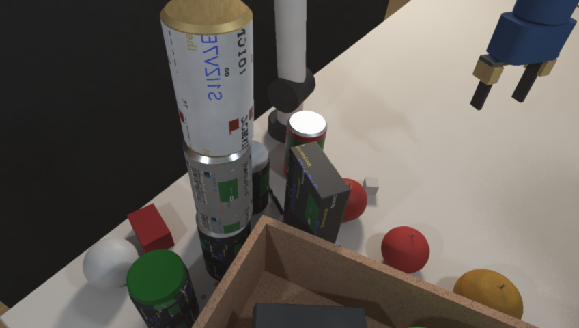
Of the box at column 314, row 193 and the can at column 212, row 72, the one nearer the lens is the can.
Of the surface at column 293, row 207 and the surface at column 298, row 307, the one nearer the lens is the surface at column 298, row 307.
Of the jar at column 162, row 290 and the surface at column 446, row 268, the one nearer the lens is the jar at column 162, row 290.
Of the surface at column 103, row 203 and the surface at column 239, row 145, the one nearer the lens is the surface at column 239, row 145.
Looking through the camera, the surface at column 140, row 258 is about 38 centimeters away.
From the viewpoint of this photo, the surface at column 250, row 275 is 43 centimeters away.
